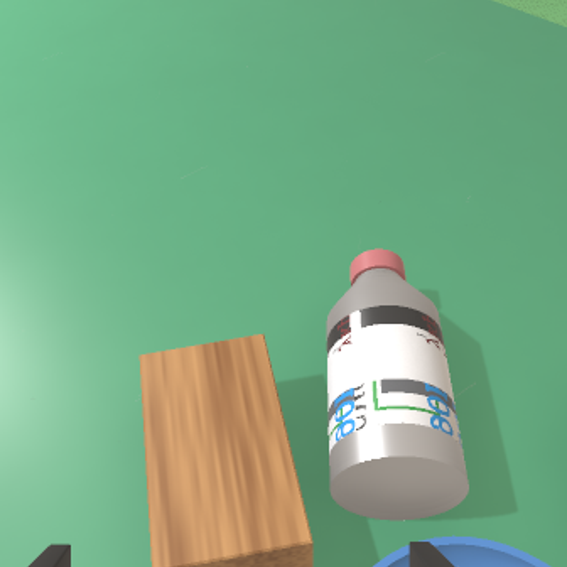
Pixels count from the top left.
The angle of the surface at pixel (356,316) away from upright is 58°.
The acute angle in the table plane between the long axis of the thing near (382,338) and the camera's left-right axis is 88°.
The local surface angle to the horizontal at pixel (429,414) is 26°.
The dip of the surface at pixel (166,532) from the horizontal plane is 0°.
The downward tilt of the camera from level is 45°.
